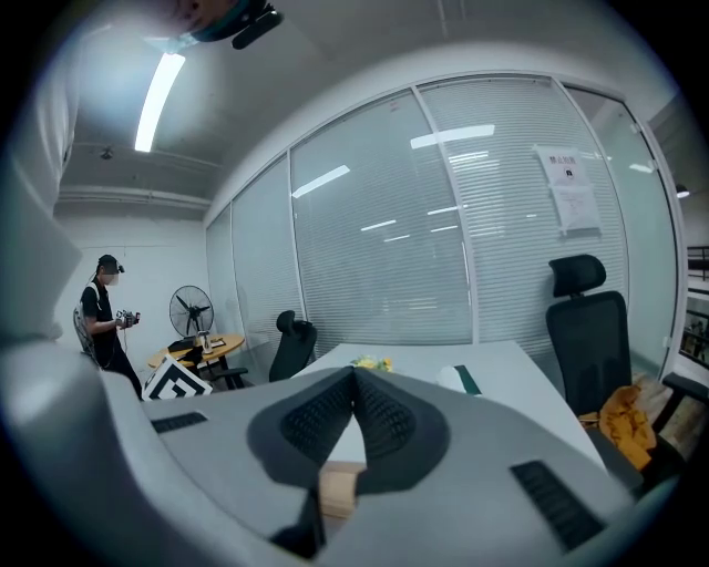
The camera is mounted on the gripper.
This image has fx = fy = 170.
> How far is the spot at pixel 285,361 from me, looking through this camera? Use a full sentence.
The spot at pixel 285,361 has a depth from the camera of 104.0 centimetres.
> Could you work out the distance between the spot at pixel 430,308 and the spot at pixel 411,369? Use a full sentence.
The spot at pixel 430,308 and the spot at pixel 411,369 are 32.7 centimetres apart.
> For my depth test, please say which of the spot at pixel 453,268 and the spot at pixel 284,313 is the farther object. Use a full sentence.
Depth comparison of the spot at pixel 453,268 and the spot at pixel 284,313: the farther is the spot at pixel 284,313.
